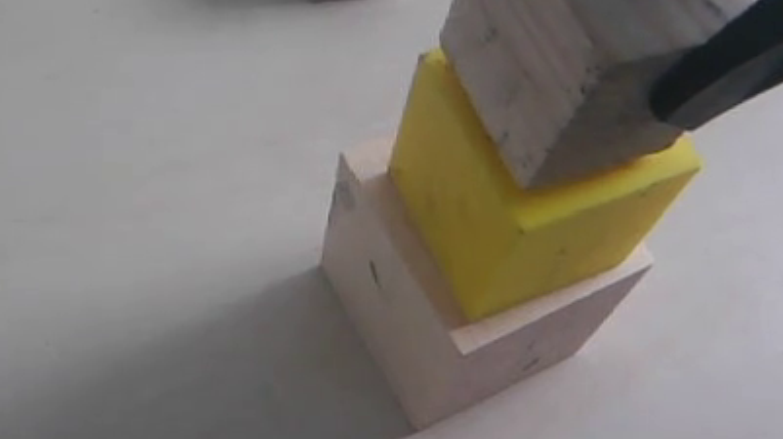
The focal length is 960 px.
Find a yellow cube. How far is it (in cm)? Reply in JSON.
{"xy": [508, 242], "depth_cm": 25.4}
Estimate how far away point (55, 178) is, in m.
0.38
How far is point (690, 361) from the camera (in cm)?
40.0
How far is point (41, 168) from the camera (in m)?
0.39
